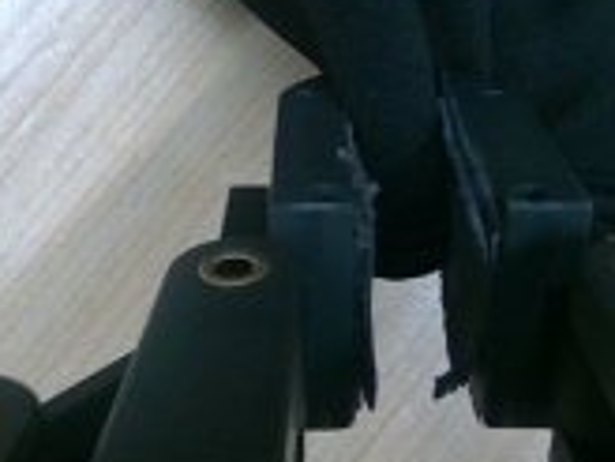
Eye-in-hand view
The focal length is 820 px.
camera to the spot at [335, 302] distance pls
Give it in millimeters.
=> 84 millimeters
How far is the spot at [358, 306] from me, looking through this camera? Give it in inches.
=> 3.4 inches
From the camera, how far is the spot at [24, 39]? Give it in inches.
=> 4.6 inches
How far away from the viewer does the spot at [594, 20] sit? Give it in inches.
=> 3.7 inches
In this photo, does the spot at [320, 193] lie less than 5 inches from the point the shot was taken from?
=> yes
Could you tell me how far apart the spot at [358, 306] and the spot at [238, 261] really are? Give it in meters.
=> 0.015 meters
